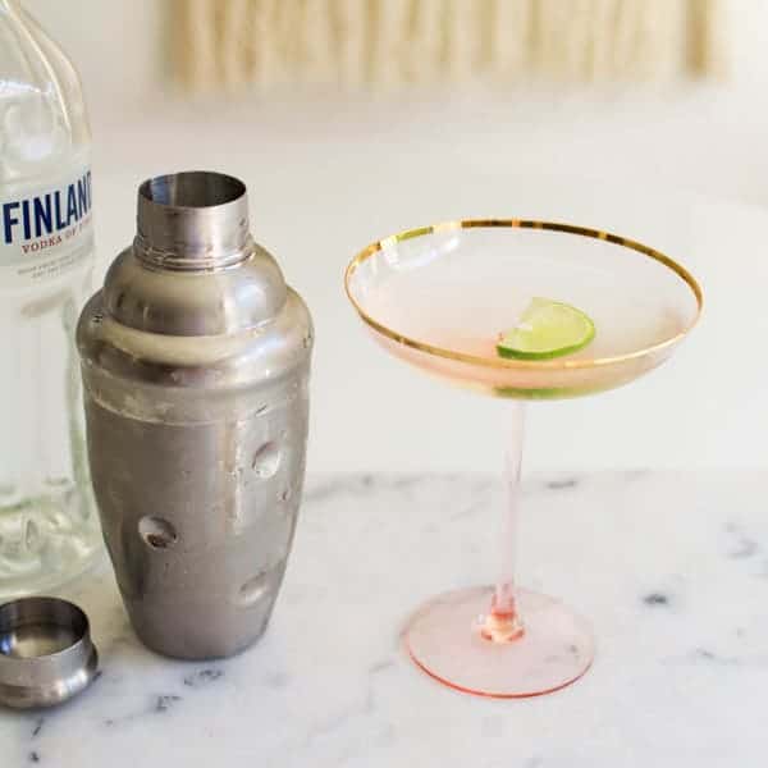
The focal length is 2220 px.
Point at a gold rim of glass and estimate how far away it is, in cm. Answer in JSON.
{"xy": [521, 224], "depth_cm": 82.6}
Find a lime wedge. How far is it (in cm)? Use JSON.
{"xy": [547, 332], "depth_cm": 76.2}
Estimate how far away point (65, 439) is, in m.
0.876
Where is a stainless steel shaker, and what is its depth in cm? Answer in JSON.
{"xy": [196, 417], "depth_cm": 73.8}
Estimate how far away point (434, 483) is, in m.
0.894
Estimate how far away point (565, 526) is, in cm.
86.8
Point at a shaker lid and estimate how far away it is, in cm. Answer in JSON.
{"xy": [193, 261], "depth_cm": 73.2}
